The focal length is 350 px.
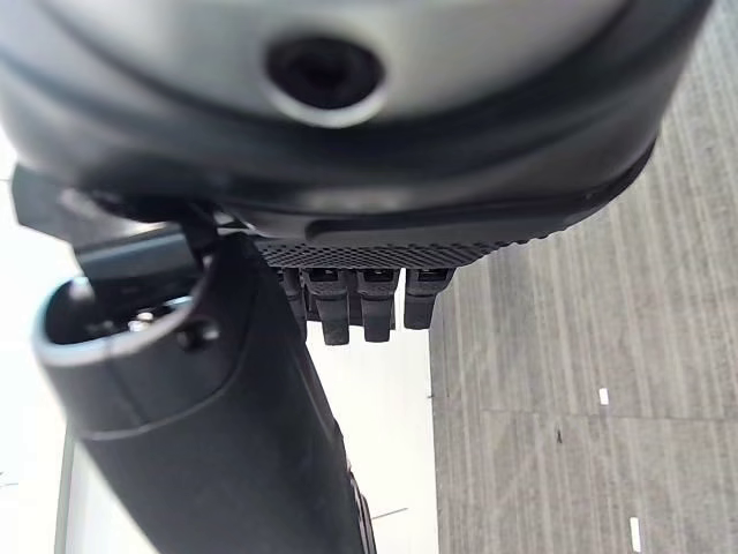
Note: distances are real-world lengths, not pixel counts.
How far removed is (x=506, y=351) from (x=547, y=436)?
0.196m

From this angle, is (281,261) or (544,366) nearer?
(281,261)

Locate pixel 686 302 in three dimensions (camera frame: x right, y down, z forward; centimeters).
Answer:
(51.6, 2.2, 56.1)

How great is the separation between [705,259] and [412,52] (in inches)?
28.74

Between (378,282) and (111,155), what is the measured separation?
9.6 centimetres

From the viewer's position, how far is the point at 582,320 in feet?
2.281

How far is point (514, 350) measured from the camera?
2.685ft

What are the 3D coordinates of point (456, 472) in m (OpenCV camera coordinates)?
(0.228, 0.474, 0.901)

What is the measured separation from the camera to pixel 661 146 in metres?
0.595

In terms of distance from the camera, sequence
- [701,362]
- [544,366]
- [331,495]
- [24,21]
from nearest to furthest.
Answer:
[24,21] → [331,495] → [701,362] → [544,366]

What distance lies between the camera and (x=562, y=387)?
72.4 cm

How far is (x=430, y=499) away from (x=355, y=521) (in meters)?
0.888

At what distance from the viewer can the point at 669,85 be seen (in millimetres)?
48

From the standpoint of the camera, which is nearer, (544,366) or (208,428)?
(208,428)

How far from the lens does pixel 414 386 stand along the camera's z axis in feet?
2.814

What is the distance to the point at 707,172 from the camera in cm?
54.4

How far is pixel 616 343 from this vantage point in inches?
25.33

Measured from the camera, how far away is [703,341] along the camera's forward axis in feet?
1.779

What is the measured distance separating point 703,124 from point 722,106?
0.102 feet

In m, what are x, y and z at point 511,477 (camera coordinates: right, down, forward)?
(0.337, 0.442, 0.819)

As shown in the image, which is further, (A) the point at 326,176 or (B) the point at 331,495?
(B) the point at 331,495

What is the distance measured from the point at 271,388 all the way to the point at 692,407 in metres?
0.748

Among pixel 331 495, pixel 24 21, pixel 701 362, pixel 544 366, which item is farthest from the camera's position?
pixel 544 366
